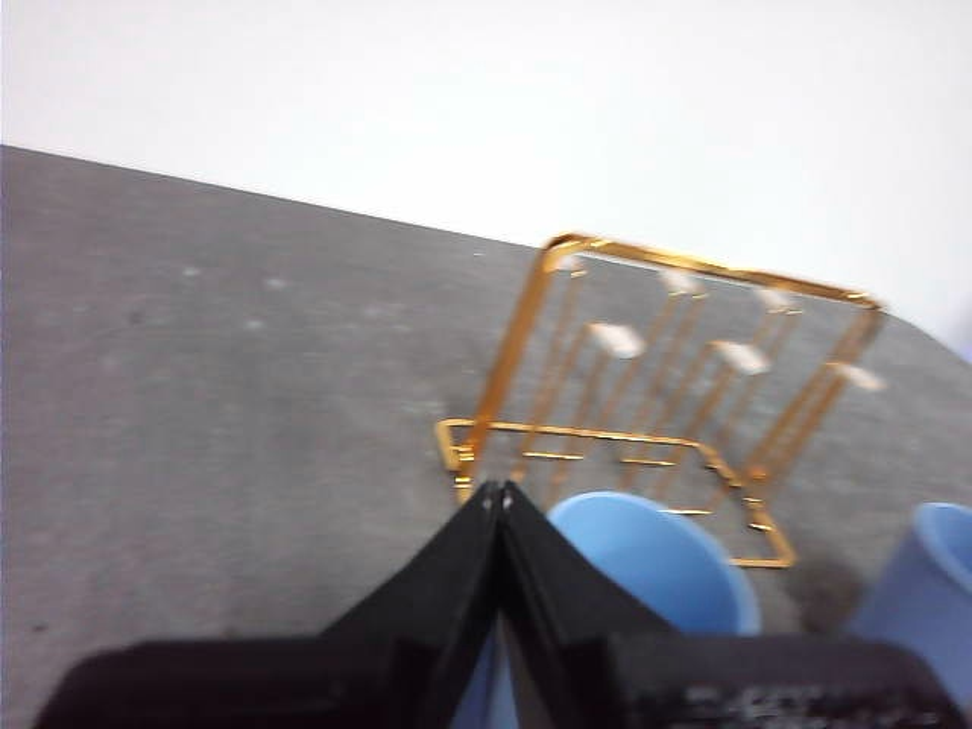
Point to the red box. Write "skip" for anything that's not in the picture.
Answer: skip
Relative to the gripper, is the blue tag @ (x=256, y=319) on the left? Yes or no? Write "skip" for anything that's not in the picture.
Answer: skip
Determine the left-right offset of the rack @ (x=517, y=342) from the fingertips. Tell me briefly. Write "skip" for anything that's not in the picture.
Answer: Best guess: 0.011 m to the right.
